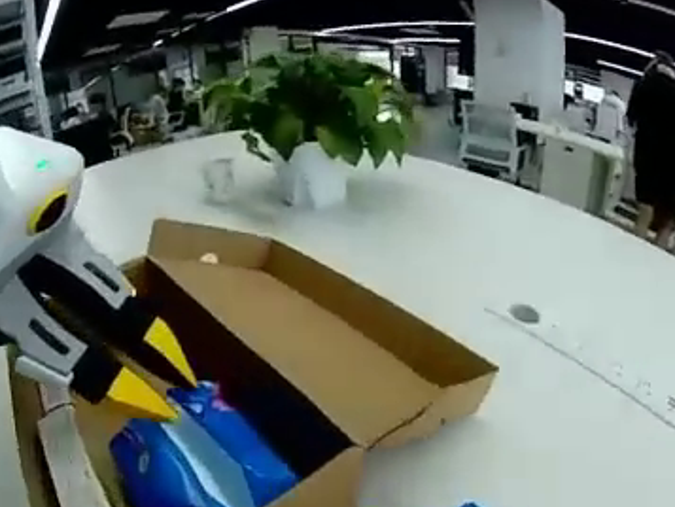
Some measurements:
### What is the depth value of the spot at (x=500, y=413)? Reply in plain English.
Somewhere near 302 mm.

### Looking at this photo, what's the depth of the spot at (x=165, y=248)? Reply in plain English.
About 375 mm.

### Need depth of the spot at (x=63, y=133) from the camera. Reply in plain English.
Approximately 2144 mm.

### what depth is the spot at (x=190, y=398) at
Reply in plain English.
It's about 234 mm away.

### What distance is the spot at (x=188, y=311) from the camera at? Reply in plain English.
It's roughly 297 mm from the lens.

